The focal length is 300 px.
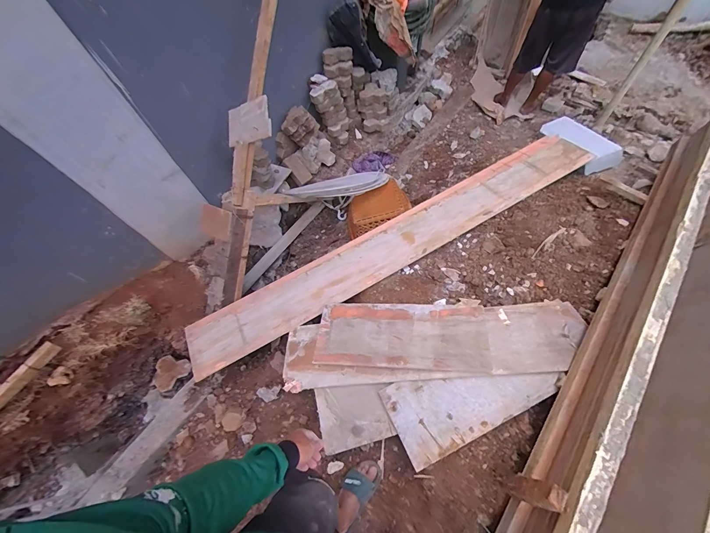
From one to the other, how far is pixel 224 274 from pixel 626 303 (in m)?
1.827

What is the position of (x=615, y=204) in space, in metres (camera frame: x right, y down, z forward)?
(1.340, -0.316, 1.559)

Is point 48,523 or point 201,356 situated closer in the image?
point 48,523

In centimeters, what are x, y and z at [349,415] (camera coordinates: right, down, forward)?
(-2.2, 61.1, 124.3)

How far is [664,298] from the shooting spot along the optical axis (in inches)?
37.61

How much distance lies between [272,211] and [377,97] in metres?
1.181

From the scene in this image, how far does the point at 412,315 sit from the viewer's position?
140.0 cm

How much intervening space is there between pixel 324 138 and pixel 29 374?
2047 mm

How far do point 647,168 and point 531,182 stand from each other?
68.7 centimetres

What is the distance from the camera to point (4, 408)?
1.279 m

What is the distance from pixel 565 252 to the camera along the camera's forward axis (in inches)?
58.09

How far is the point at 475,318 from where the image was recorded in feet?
4.461

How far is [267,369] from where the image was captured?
62.71 inches

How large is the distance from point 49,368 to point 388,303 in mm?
1564

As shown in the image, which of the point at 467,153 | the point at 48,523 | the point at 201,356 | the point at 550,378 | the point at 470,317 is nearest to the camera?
the point at 48,523

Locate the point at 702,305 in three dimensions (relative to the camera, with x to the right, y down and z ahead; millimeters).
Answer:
(1273, 144, 1112)

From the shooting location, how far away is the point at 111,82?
113.0 centimetres

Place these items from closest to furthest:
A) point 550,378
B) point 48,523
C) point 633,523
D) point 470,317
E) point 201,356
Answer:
point 48,523
point 633,523
point 550,378
point 470,317
point 201,356

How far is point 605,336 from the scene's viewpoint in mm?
1142

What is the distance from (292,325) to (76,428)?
1191mm

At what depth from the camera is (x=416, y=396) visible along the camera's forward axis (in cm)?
122.9

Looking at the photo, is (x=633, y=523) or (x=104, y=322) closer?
(x=633, y=523)

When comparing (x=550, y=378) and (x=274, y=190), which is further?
(x=274, y=190)
